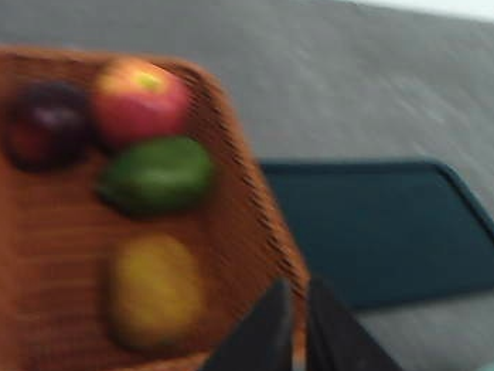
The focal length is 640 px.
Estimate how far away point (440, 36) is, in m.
0.96
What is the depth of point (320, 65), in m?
0.76
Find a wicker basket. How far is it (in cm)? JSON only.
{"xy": [7, 271], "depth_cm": 38.8}
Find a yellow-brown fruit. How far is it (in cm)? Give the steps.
Pixel: (157, 290)
Edges: (157, 235), (157, 351)
Size in the image = 351 - 235 = 116 px
Physical size ~ 6.7 cm
Depth = focal length * physical size / size in the image = 640 * 6.7 / 116 = 37.0 cm
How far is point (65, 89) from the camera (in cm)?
45.3
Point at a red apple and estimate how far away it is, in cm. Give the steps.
Pixel: (140, 99)
Edges: (92, 108), (188, 86)
Size in the image = sqrt((188 - 92)**2 + (108 - 86)**2) = 98 px
Physical size ~ 7.2 cm
Depth = focal length * physical size / size in the image = 640 * 7.2 / 98 = 47.0 cm
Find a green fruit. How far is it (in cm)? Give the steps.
Pixel: (159, 173)
Edges: (97, 189), (213, 166)
Size in the image = sqrt((213 - 97)**2 + (189 - 166)**2) = 118 px
Physical size ~ 8.2 cm
Depth = focal length * physical size / size in the image = 640 * 8.2 / 118 = 44.5 cm
